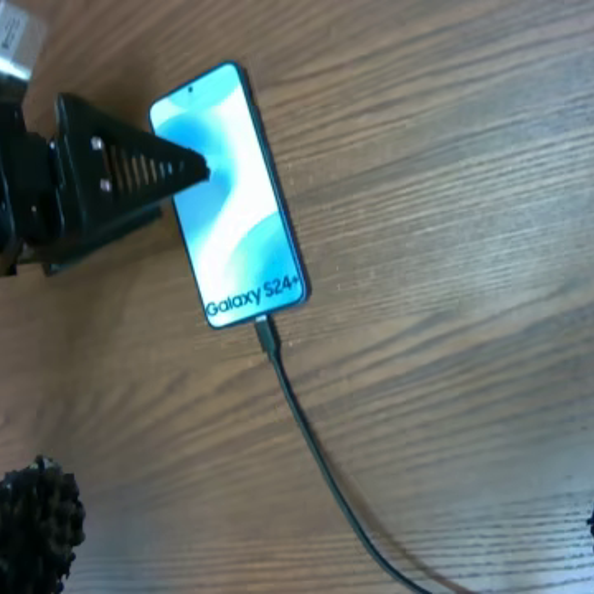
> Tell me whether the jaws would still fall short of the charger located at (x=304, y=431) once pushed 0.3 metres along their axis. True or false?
False
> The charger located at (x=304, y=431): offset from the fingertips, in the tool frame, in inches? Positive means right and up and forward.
(-1.1, -5.8, 7.9)
